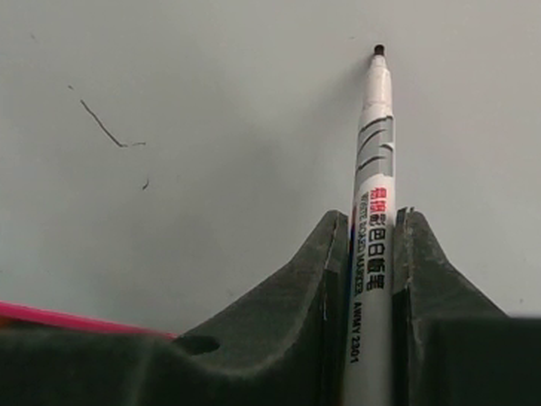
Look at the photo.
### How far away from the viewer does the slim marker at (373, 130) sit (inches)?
Maybe 6.6 in.

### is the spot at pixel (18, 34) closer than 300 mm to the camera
yep

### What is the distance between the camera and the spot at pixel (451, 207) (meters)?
Close to 0.230 m.

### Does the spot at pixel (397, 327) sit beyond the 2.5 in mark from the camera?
yep

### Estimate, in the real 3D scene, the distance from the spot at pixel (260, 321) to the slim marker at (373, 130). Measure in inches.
~3.6 in

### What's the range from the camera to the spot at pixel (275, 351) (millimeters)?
About 72 mm from the camera.

